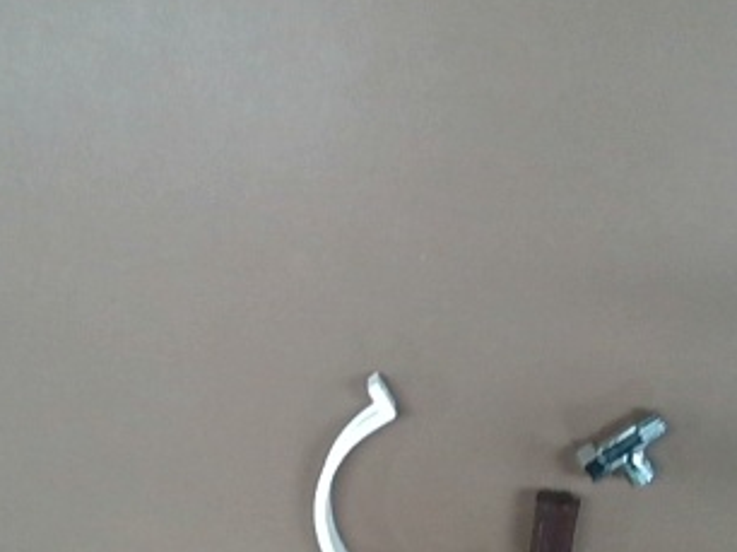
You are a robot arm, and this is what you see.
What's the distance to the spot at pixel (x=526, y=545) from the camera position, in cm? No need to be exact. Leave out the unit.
62
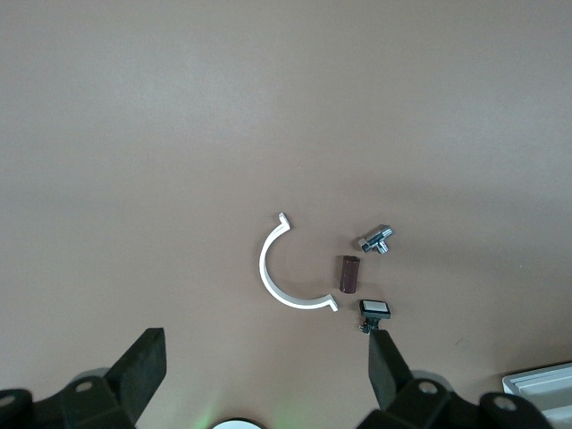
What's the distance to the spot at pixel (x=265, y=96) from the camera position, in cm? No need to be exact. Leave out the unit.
56
